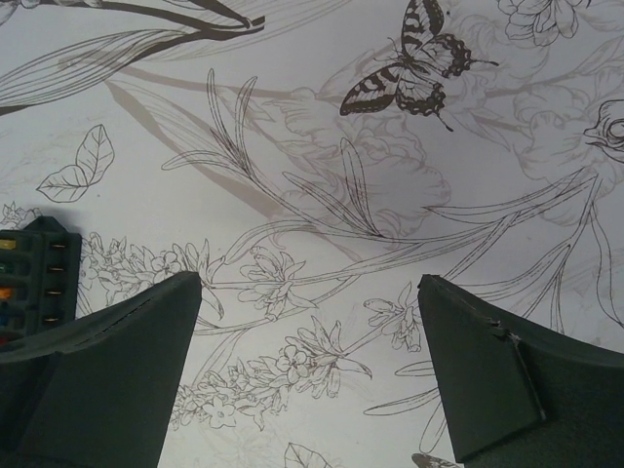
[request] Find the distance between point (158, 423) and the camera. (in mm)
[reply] The depth of point (158, 423) is 111 mm.
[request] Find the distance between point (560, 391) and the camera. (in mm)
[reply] The depth of point (560, 391) is 66 mm.
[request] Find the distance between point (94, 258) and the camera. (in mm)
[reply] The depth of point (94, 258) is 256 mm.
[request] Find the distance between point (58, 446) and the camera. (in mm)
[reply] The depth of point (58, 446) is 72 mm.
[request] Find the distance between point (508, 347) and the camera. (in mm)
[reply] The depth of point (508, 347) is 83 mm.
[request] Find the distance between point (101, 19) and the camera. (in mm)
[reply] The depth of point (101, 19) is 264 mm.
